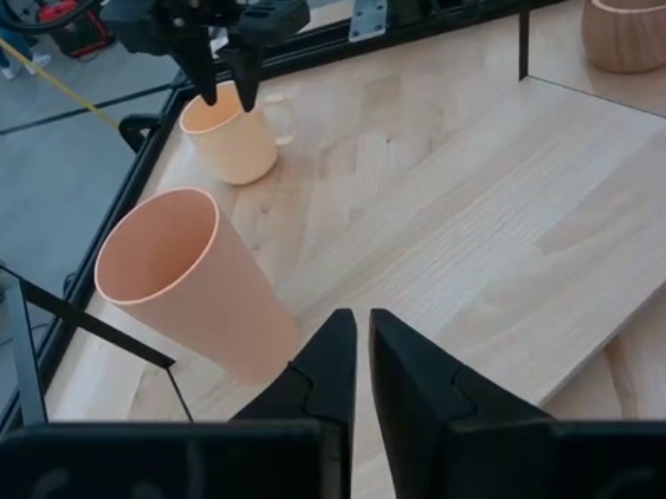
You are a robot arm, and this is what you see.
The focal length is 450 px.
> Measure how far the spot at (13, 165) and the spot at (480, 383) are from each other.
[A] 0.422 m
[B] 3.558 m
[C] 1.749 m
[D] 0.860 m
[B]
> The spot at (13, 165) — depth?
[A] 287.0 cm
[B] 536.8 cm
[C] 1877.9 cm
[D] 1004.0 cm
[A]
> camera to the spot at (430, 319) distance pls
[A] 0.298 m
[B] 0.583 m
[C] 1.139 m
[A]
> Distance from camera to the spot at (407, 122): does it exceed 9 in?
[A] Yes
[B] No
[A]
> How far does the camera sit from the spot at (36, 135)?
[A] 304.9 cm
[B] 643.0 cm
[A]
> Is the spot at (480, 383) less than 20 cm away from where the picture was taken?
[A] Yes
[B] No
[A]
